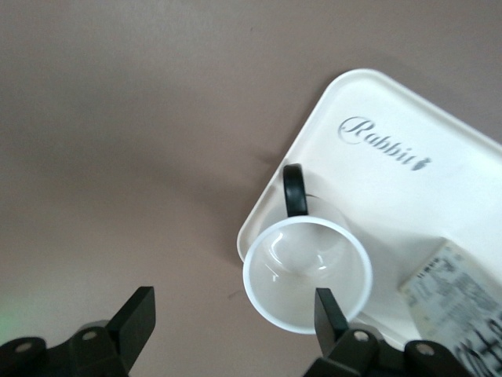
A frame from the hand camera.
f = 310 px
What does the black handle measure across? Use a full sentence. The span of the black handle from edge to edge is 1.5cm.
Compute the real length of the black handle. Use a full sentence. The physical length of the black handle comes to roughly 4.0cm.
